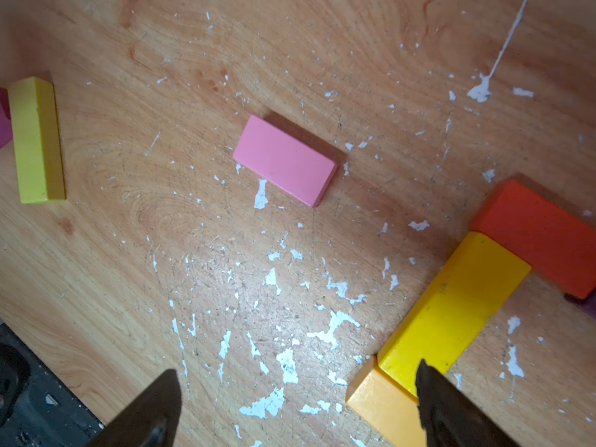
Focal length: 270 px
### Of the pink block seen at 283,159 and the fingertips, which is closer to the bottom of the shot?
the fingertips

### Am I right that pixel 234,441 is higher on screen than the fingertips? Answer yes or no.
no

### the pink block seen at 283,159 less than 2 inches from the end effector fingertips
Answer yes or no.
no

